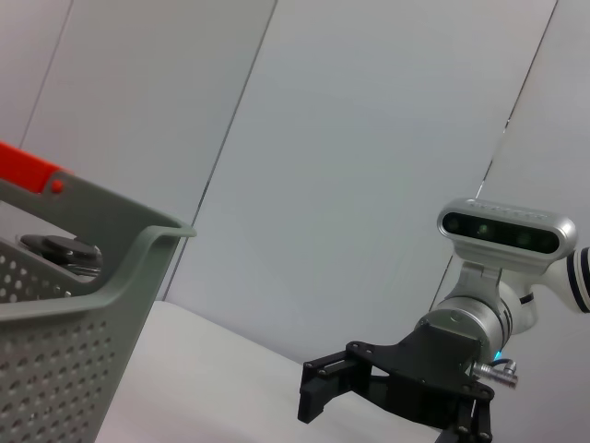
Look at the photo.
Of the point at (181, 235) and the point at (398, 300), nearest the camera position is the point at (181, 235).
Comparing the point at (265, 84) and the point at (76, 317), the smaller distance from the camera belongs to the point at (76, 317).
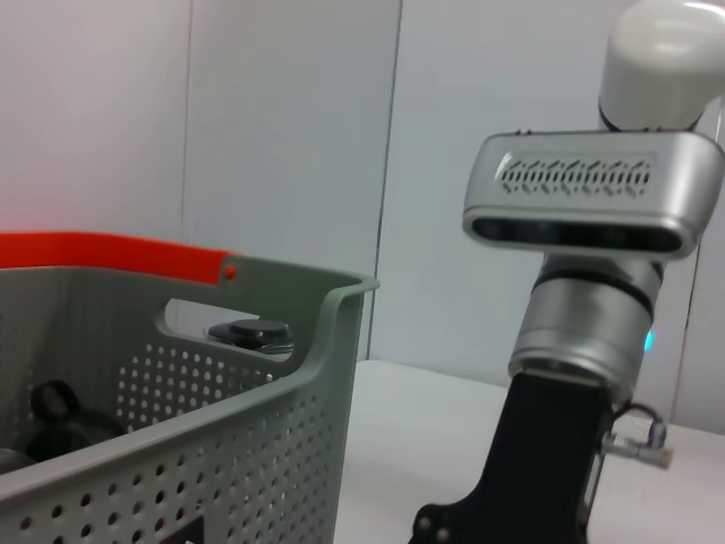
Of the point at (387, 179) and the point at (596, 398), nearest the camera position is the point at (596, 398).
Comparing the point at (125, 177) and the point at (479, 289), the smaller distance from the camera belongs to the point at (125, 177).
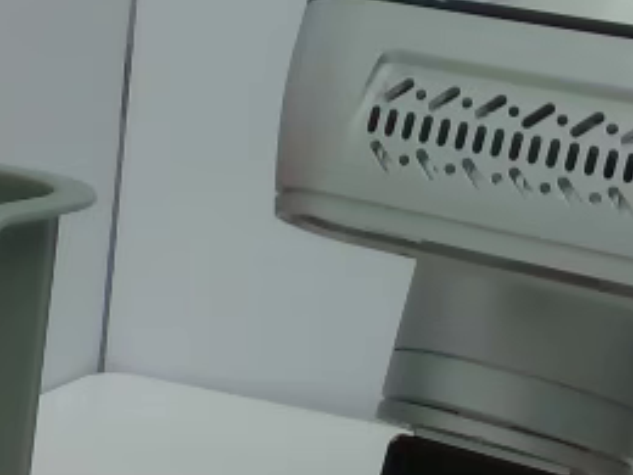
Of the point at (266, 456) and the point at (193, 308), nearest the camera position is the point at (266, 456).
